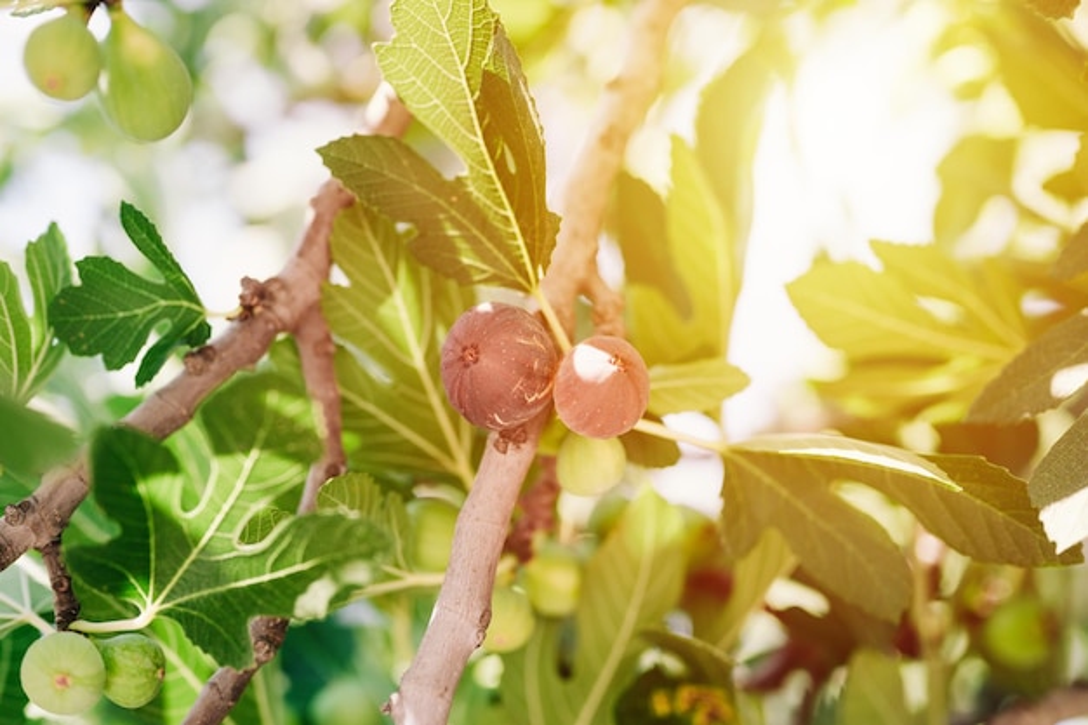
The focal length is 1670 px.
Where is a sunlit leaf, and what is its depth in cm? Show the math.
Pixel: (927, 491)
Edges: (746, 442), (1062, 560)
Size in the image = √((1062 - 746)² + (560 - 442)²) = 337 px
Real size ≈ 11.7 cm
Distance = focal length × real size / size in the image = 1670 × 11.7 / 337 = 58.0 cm
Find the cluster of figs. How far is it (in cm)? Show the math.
Pixel: (539, 379)
Edges: (449, 334), (626, 432)
Size in the image = √((626 - 449)² + (432 - 334)²) = 202 px
Real size ≈ 6.8 cm
Distance = focal length × real size / size in the image = 1670 × 6.8 / 202 = 56.2 cm
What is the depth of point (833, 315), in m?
0.719
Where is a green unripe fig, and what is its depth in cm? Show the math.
Pixel: (143, 80)
Edges: (115, 6), (162, 138)
Size in the image = √((162 - 115)² + (138 - 6)²) = 140 px
Real size ≈ 5.3 cm
Distance = focal length × real size / size in the image = 1670 × 5.3 / 140 = 63.2 cm
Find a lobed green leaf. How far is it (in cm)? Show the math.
Pixel: (214, 520)
Edges: (68, 558), (374, 524)
Size in the image = √((374 - 68)² + (558 - 524)²) = 308 px
Real size ≈ 10.0 cm
Distance = focal length × real size / size in the image = 1670 × 10.0 / 308 = 54.2 cm
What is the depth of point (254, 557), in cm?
53.2
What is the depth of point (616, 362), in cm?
55.8
